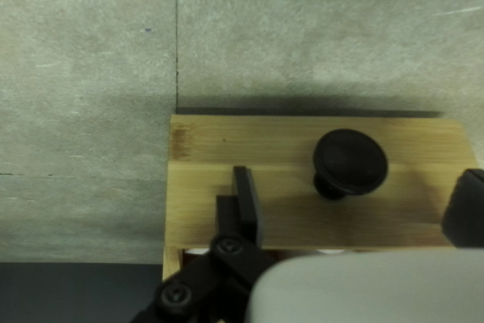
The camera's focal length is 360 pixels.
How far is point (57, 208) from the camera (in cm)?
33.7
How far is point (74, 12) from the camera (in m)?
0.140
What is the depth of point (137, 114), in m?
0.200
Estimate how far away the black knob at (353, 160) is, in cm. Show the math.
Physical size ≈ 3.4 cm
Edges: (314, 168), (385, 155)
Size in pixels = √((385 − 314)² + (168 − 155)²) = 72 px
Distance = focal length × physical size ÷ size in pixels = 360 × 3.4 ÷ 72 = 17.0 cm
